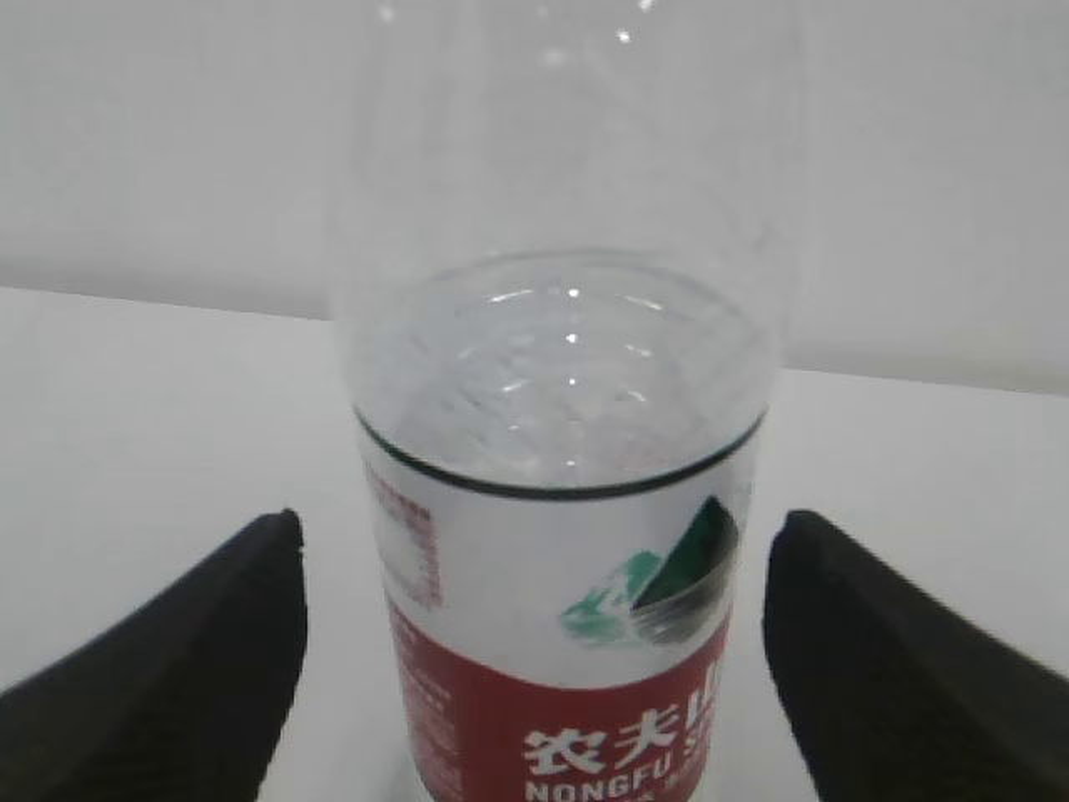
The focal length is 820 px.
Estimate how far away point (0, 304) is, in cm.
39.7
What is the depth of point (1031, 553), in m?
0.255
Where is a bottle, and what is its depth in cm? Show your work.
Position in the image: (565, 209)
Edges: (353, 401), (767, 401)
Apparent size = 767 − 353 = 414 px
Real size ≈ 16.4 cm
Depth = focal length × real size / apparent size = 820 × 16.4 / 414 = 32.5 cm
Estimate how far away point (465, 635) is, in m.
0.121
